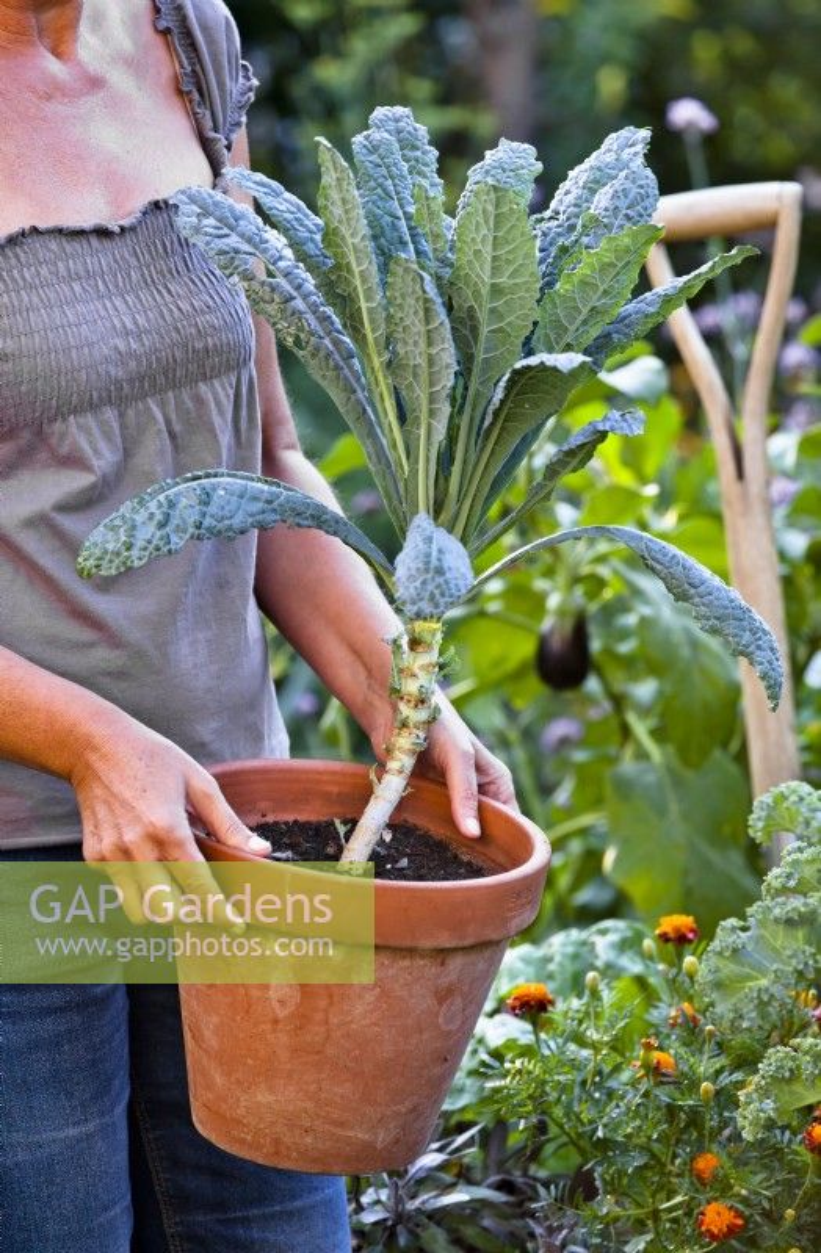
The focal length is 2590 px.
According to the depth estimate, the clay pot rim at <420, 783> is two hundred six centimetres from the camera.
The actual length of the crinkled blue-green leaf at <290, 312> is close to twenty-eight centimetres.
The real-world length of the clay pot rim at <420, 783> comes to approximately twenty-six centimetres.
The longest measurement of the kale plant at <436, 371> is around fifty-three centimetres.
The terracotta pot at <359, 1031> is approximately thirty centimetres in width.
